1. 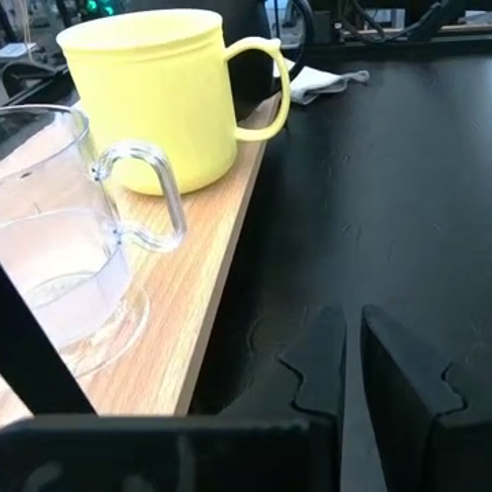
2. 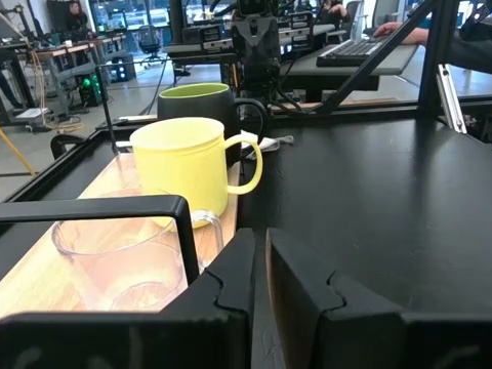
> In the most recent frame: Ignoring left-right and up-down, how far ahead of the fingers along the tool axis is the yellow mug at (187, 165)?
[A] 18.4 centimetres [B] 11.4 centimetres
[A] 18.4 centimetres
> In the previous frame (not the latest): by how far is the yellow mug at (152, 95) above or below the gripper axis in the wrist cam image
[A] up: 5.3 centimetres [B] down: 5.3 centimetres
[A] up: 5.3 centimetres
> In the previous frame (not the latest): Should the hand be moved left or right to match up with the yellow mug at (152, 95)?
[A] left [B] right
[A] left
